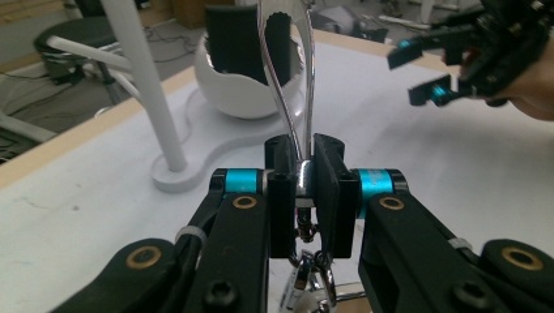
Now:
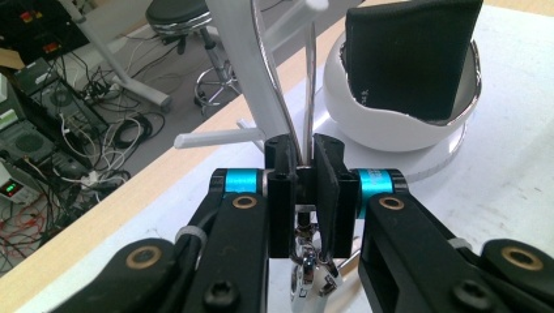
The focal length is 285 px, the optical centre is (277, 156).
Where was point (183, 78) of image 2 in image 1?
[77, 118]
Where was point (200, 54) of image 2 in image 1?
[99, 95]
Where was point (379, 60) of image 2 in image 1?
[232, 46]
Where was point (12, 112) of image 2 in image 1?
out of view
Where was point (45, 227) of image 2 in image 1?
out of view
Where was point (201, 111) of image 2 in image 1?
hidden
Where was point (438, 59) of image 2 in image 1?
[272, 48]
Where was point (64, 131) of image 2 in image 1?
out of view
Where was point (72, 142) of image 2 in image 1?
out of view
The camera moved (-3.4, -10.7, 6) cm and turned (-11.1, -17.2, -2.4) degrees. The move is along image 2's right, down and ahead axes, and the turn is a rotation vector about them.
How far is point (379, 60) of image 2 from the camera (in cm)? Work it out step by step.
Match in image 1: (232, 46)
Lens distortion: small
With the camera's turn undone = (232, 46) rotated by (11.1, 17.2, 2.4) degrees = (325, -24)
Parallax in y = -24 - 60 = -84 px
Pixels from centre = -24 - 156 = -180 px
Depth = (focal length * move down - pixels from centre * move ahead) / parallax = (285 * (-10.7) - (-180) * 6) / (-84) = (-3049.5 - (-1080)) / (-84) = -1969.5 / (-84) = 23.4 cm
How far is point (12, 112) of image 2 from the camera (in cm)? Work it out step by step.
Match in image 1: out of view, so can't triangulate
Depth ~ 108.6 cm
